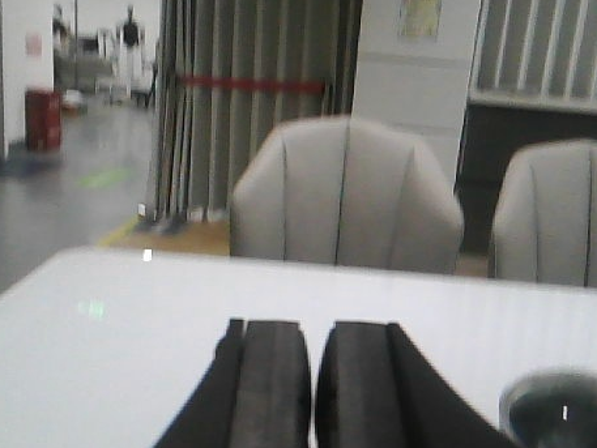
(1) is pixel column 148, row 358 further away than 140 cm from cam
Write 1 for yes and 0 for no.
Solution: 0
(2) Could you work out the distance between pixel column 596, row 302 and pixel column 251, row 397? Report lengths in centimeters. A rough figure will do.
Solution: 88 cm.
(3) distance from camera to pixel column 517, row 234? Report lengths in centimeters. A rough figure will do.
Solution: 126 cm.
(4) Camera-to-pixel column 166, row 389 range? Report lengths in centimeters. A rough figure will do.
Solution: 56 cm.
(5) I want to know how far pixel column 596, row 302 is from the camera. Report lengths in centimeters. A rough figure will do.
Solution: 87 cm.
(6) Work out how far pixel column 367, row 338 is from the camera's viewpoint. Report lengths in centimeters. A rough figure will do.
Solution: 10 cm.
